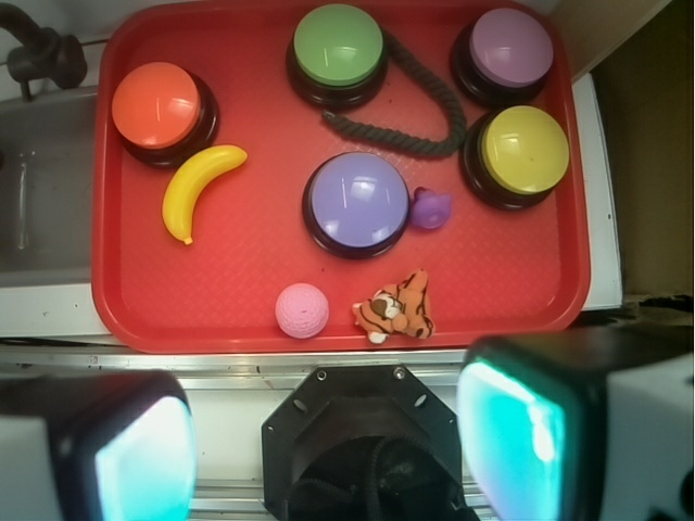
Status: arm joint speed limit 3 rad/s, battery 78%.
Input: How much distance separates the camera from point x=454, y=228? Tell me briefly.
Output: In camera coordinates, point x=454, y=228 has a depth of 299 mm.
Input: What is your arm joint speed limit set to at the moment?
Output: My arm joint speed limit is set to 3 rad/s.
Input: Along the viewing direction, how far away is the dark faucet fitting at x=43, y=54? Use a full sentence.
Output: Measured from the camera, the dark faucet fitting at x=43, y=54 is 265 mm away.
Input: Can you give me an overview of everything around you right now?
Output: I'm looking down at a red tray holding several round push buttons with dark bases, along with a toy banana, a small textured ball, a piece of dark rope, a little purple toy and a striped tiger-like toy. A grey sink with a dark faucet is off to the left. Parts of my gripper are visible along the bottom edge, with a bluish-green glow on the fingers.
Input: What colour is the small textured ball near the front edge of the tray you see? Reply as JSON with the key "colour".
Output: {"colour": "pink"}
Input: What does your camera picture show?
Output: It shows a tray of colourful push buttons and small toys beside a sink, seen from above my gripper.
Input: Check whether the distance from the camera to point x=605, y=318 exceeds 600 mm.
Output: no
